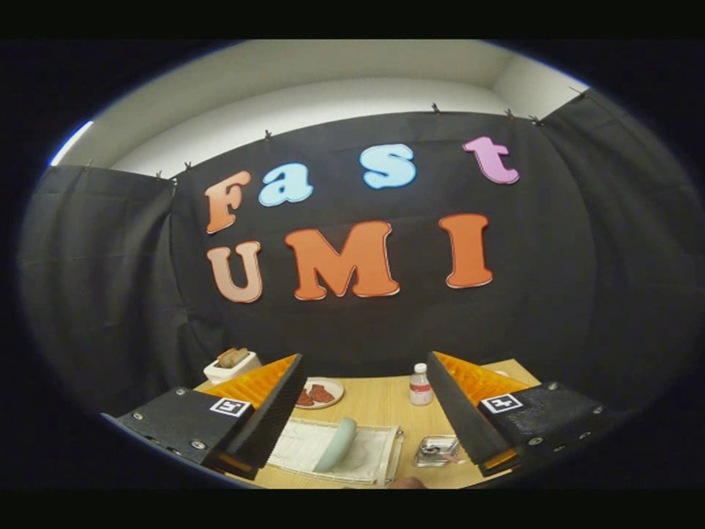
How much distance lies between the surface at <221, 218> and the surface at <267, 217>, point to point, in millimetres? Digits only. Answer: 240
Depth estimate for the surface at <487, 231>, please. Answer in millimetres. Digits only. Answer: 685
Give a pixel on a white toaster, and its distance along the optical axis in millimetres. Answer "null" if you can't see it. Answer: <231, 365>, 644 millimetres
